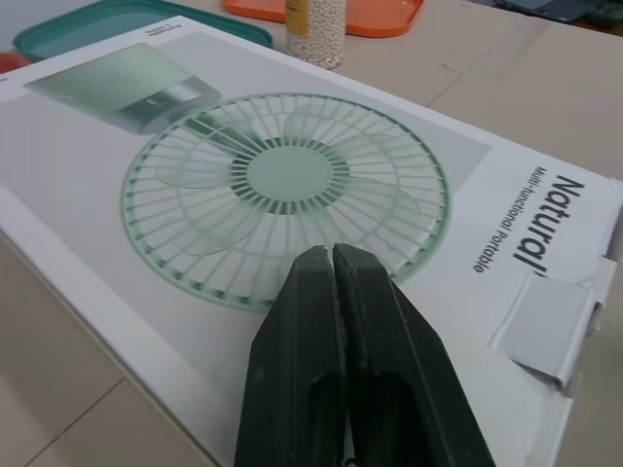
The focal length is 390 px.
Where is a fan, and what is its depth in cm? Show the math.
Pixel: (254, 180)
Opposite edges: (126, 229), (438, 164)
Size in pixels = √((438 − 126)² + (229 − 164)²) = 319 px
True size ≈ 10.8 cm
Distance from the camera = focal length × true size / size in pixels = 390 × 10.8 / 319 = 13.2 cm
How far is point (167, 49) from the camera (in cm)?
19.3
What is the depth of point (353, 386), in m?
0.06
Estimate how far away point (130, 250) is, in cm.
10.9
